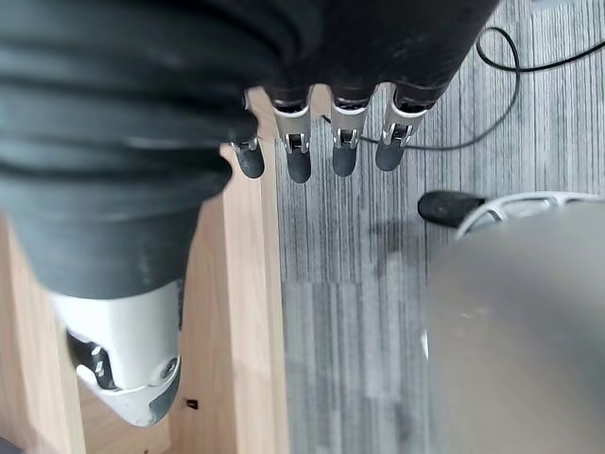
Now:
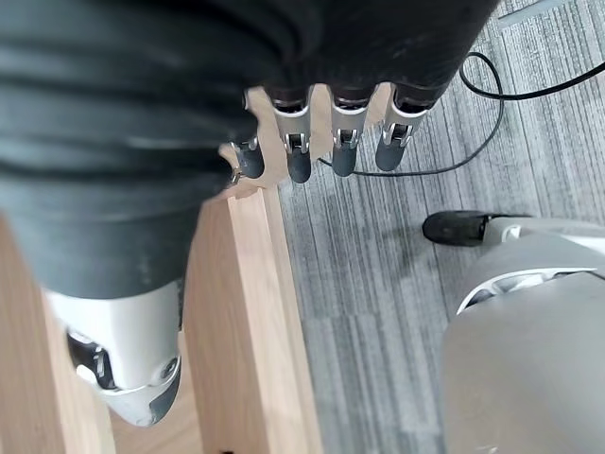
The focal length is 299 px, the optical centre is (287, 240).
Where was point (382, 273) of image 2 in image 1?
[370, 245]
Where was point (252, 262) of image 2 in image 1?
[241, 218]
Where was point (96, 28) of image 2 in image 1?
on the gripper
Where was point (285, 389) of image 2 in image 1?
[257, 346]
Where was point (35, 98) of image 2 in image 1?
on the gripper
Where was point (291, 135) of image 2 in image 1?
on the gripper
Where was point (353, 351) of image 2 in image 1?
[329, 317]
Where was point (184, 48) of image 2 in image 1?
on the gripper
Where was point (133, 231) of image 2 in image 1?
on the gripper
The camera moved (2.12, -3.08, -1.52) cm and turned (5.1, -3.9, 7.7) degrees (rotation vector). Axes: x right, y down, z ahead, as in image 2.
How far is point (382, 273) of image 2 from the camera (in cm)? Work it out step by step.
Match in image 1: (370, 245)
Lens distortion: small
Corrected for the turn = (370, 245) rotated by (-5.1, 3.9, -7.7) degrees = (394, 259)
Shift in y = 259 - 273 = -14 px
Pixels from centre = 259 - 240 = 19 px
Depth = (focal length · move down - pixels from centre · move ahead) / shift = (299 · (-3.08) - 19 · (-1.52)) / (-14) = (-920.92 - (-28.88)) / (-14) = -892.04 / (-14) = 63.7 cm
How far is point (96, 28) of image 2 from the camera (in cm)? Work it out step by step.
Match in image 1: it moves with the camera, so can't triangulate
Depth ≈ 3.4 cm
